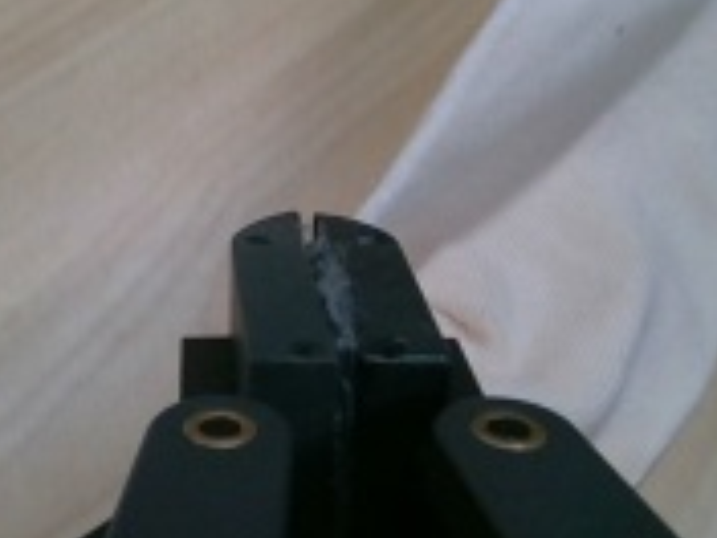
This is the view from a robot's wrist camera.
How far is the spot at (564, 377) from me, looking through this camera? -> Approx. 13.5 centimeters.
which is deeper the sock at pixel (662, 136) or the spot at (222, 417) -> The sock at pixel (662, 136).
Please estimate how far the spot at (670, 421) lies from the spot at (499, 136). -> Approx. 5.4 centimeters.
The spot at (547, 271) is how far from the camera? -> Approx. 14.5 centimeters.
